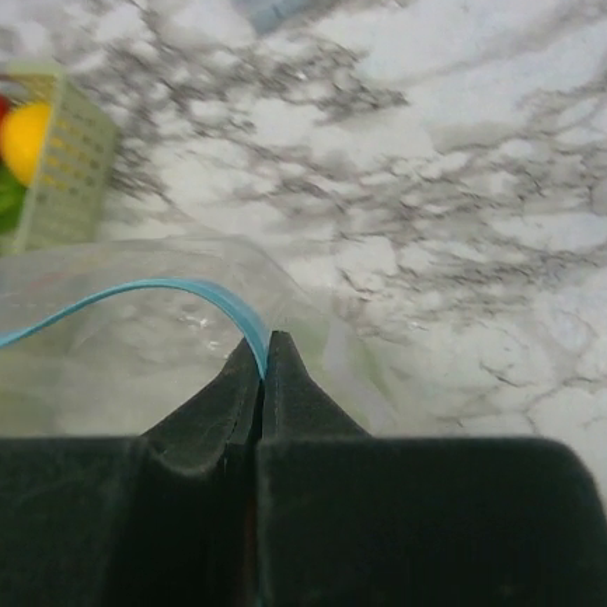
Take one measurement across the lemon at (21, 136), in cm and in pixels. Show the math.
True size ≈ 5.7 cm
Edges: (13, 172), (30, 104)
Size in pixels = √((30 − 13)² + (172 − 104)²) = 70 px
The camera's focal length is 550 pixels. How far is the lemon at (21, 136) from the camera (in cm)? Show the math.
Distance from the camera = focal length × true size / size in pixels = 550 × 5.7 / 70 = 44.8 cm
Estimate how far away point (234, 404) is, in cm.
9.5
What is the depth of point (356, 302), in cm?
38.6
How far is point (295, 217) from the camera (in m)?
0.414
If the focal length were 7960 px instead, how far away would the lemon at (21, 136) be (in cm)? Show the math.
Distance from the camera = focal length × true size / size in pixels = 7960 × 5.7 / 70 = 648.2 cm
